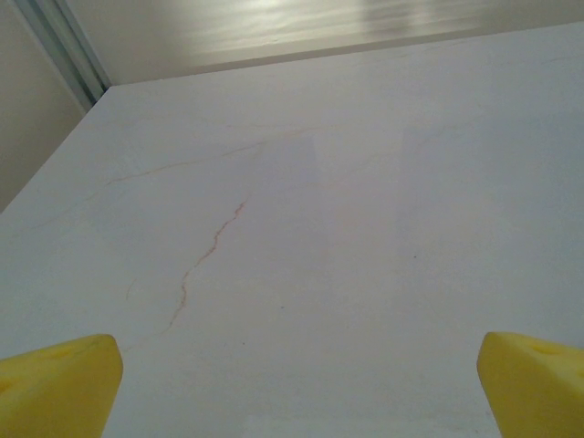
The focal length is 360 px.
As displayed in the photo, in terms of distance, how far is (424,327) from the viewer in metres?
0.166

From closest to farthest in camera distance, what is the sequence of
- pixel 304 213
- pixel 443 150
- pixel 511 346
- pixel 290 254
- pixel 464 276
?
1. pixel 511 346
2. pixel 464 276
3. pixel 290 254
4. pixel 304 213
5. pixel 443 150

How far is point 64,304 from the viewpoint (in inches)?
8.23

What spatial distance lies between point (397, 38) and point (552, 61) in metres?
0.156

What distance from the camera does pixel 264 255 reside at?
210 millimetres

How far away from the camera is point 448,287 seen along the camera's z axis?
177 millimetres

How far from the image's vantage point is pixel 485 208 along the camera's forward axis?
20.8 centimetres

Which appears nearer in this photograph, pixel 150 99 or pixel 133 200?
pixel 133 200

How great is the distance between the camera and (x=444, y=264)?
18.7cm

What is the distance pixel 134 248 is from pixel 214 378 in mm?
109

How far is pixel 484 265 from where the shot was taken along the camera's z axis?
183mm

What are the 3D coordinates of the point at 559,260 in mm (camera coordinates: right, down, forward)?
(134, 21, 177)

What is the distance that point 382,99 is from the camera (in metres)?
0.308

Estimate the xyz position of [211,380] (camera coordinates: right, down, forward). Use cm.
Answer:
(-3.8, 7.5, 16.5)

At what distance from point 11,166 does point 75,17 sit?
0.191 m

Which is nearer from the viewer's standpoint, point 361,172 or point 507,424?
point 507,424

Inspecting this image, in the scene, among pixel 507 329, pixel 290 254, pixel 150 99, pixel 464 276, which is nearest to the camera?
pixel 507 329

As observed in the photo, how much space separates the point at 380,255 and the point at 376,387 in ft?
0.229

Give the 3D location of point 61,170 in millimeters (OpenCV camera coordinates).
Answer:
(-205, -43, 316)

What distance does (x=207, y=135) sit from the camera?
314 mm

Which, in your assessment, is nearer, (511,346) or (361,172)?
(511,346)

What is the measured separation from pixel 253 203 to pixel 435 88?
0.192 m

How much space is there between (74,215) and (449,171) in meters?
0.270
